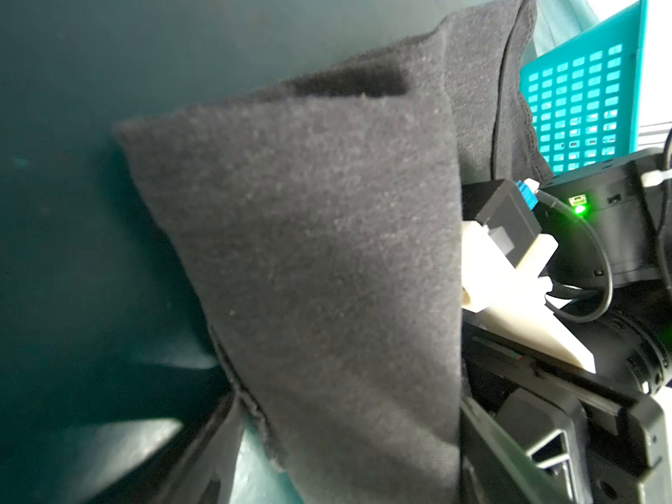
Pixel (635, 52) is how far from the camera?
24.2cm.
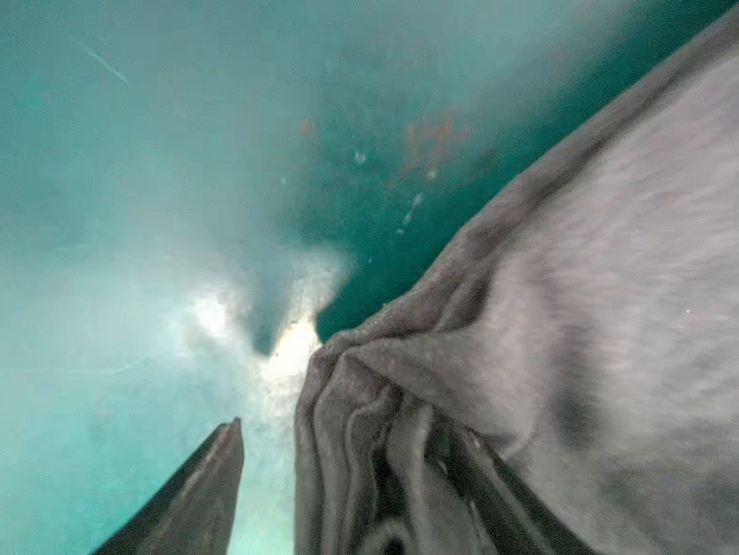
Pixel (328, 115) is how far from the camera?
8.4cm.
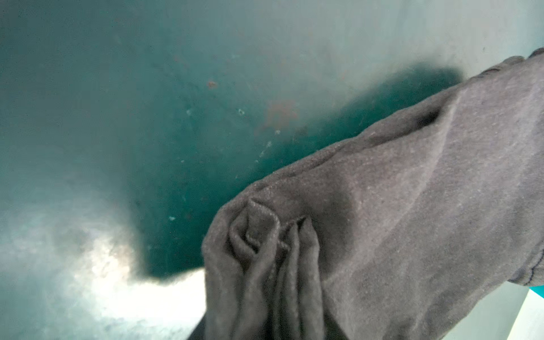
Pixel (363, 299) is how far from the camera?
12.8cm.
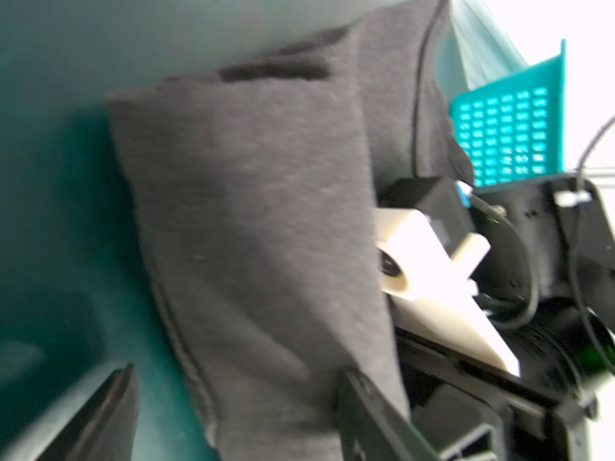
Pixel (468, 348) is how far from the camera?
16.2cm.
